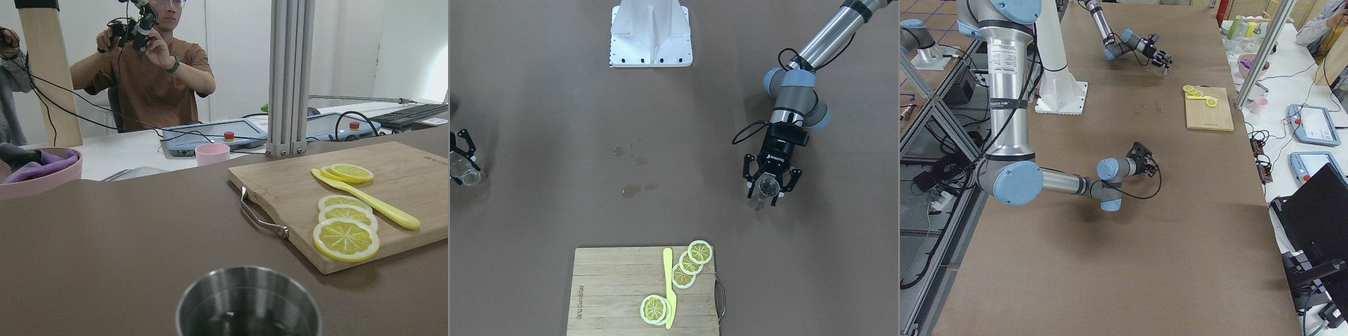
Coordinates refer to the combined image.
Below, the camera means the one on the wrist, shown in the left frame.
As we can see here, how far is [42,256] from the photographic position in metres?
0.329

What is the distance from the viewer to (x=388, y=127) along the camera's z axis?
1.099m

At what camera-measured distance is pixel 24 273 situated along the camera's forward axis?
0.999ft

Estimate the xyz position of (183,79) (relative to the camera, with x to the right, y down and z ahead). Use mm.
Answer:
(-160, -356, 1281)

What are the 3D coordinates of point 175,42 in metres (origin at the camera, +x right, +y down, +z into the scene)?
(-0.224, -0.582, 1.484)

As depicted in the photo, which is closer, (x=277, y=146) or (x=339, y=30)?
(x=277, y=146)

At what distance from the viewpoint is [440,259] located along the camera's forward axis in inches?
12.05

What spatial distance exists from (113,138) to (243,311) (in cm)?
96.0

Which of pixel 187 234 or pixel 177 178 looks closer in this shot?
pixel 187 234

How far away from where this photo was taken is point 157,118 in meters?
1.474

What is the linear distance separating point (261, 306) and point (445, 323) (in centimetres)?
13.6

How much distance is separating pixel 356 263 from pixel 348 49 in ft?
7.895

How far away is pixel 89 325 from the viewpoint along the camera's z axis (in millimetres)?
247

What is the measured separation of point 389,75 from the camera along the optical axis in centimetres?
227.1

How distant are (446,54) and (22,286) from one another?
2.989 metres

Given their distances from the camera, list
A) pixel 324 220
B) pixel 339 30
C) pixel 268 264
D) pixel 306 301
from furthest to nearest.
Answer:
pixel 339 30
pixel 324 220
pixel 268 264
pixel 306 301

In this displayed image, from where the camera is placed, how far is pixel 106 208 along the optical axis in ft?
1.376

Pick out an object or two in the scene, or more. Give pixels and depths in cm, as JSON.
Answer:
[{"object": "person", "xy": [151, 69], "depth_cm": 138.8}, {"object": "steel cup", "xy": [248, 303], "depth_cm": 25.1}, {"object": "pink cup", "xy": [212, 153], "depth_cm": 73.3}]
